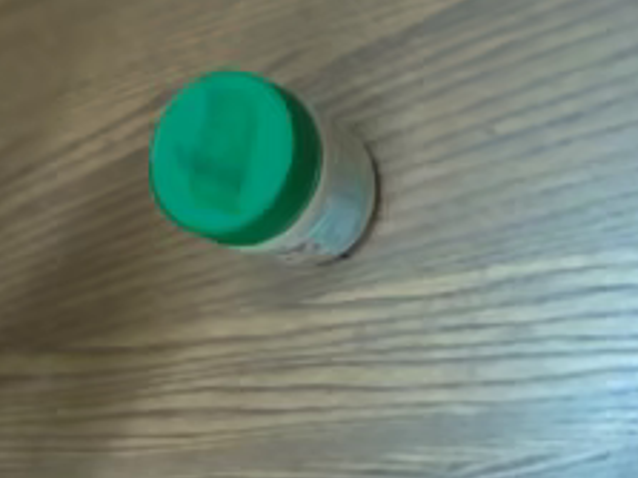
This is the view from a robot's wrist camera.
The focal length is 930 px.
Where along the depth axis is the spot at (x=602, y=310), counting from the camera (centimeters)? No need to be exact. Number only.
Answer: 37
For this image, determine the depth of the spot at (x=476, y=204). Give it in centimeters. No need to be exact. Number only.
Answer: 39
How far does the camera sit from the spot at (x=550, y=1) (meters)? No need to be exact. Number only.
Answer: 0.39
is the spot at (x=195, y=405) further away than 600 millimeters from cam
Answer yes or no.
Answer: no
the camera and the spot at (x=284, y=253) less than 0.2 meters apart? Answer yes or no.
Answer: no
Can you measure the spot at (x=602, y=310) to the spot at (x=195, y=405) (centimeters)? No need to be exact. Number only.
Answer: 18
